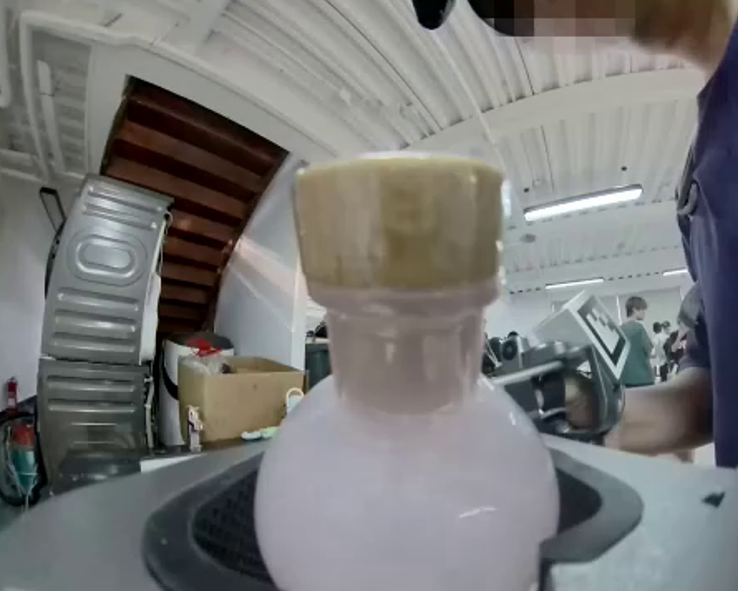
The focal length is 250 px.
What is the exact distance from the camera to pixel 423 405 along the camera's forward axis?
6.4cm

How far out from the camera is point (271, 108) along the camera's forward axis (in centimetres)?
137.2

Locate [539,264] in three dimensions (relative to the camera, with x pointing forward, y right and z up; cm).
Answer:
(441.2, 346.5, 69.8)

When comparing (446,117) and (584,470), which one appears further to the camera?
(446,117)

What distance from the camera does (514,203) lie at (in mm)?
2338

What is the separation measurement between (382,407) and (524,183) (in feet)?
9.852

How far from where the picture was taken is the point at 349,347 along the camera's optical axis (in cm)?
6.7

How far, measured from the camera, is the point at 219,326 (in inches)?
101.05

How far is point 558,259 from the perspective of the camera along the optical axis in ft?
13.527

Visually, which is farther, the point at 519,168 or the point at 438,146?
the point at 519,168

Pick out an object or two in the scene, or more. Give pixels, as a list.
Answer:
- bottle [407,498]

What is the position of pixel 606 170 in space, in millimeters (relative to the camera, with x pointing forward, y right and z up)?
(1763, 2349, 1369)

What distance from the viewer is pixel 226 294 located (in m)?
2.566

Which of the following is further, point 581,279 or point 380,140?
point 581,279

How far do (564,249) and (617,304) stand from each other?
2.055 m

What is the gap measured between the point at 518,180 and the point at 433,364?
115.08 inches

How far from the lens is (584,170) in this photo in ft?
6.097

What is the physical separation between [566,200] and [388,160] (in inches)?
106.56
